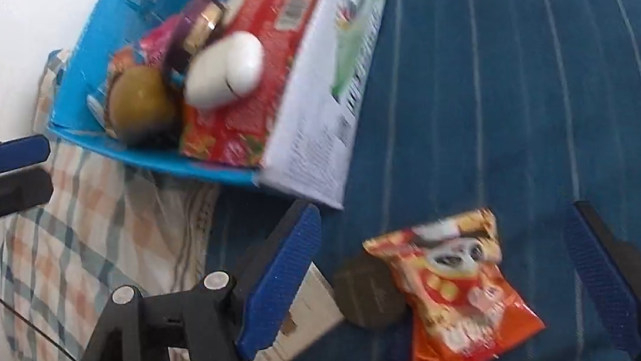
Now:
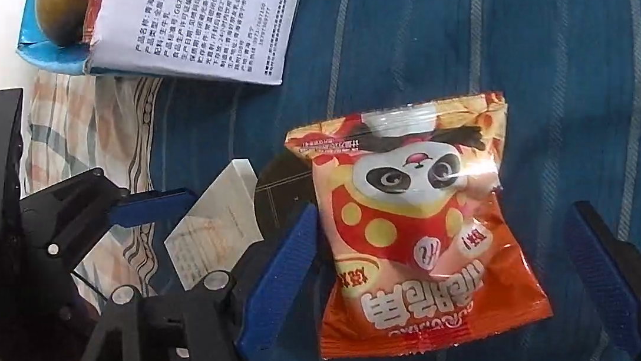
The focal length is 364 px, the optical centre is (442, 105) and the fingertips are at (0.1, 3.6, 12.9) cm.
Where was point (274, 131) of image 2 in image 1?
[339, 244]
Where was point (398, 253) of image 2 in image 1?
[459, 302]
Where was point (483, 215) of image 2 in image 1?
[493, 278]
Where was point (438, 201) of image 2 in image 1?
[477, 268]
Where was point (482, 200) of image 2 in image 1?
[492, 269]
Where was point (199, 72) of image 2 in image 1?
[311, 195]
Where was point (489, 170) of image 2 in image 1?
[497, 250]
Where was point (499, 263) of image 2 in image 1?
[509, 303]
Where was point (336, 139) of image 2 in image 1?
[401, 244]
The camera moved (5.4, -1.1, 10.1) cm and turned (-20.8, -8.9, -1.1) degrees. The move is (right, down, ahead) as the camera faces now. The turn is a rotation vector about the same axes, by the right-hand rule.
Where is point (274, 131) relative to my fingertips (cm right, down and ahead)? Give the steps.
In image 1: (339, 244)
Lens distortion: noticeable, but triangulation still works here
Without the rotation = (339, 244) rotated by (20.8, 8.9, 1.1) degrees = (402, 102)
Disparity in x = 402 − 274 = 128 px
Pixels from centre = 402 − 442 = -40 px
Depth = (focal length × move right − pixels from centre × move ahead) ÷ disparity = (364 × 5.4 − (-40) × 10.1) ÷ 128 = (1965.6 − (-404)) ÷ 128 = 2369.6 ÷ 128 = 18.5 cm
Right of the camera ≈ -9.2 cm
Down from the camera ≈ 1.4 cm
From the fingertips = (right, down, depth) − fingertips = (-9.2, 1.4, 18.5) − (0.1, 3.6, 12.9) = (-9.3, -2.2, 5.6) cm
Is that point where the fingertips would close? no
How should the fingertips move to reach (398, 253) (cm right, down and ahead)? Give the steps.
In image 1: (459, 302)
Lens distortion: noticeable, but triangulation still works here
Without the rotation = (459, 302) rotated by (20.8, 8.9, 1.1) degrees = (510, 156)
Disparity in x = 510 − 398 = 112 px
Pixels from centre = 510 − 442 = 68 px
Depth = (focal length × move right − pixels from centre × move ahead) ÷ disparity = (364 × 5.4 − 68 × 10.1) ÷ 112 = (1965.6 − 686.8) ÷ 112 = 1278.8 ÷ 112 = 11.4 cm
Right of the camera ≈ -1.5 cm
Down from the camera ≈ 5.0 cm
From the fingertips = (right, down, depth) − fingertips = (-1.5, 5.0, 11.4) − (0.1, 3.6, 12.9) = (-1.6, 1.4, -1.5) cm
Is that point where the fingertips would close? yes
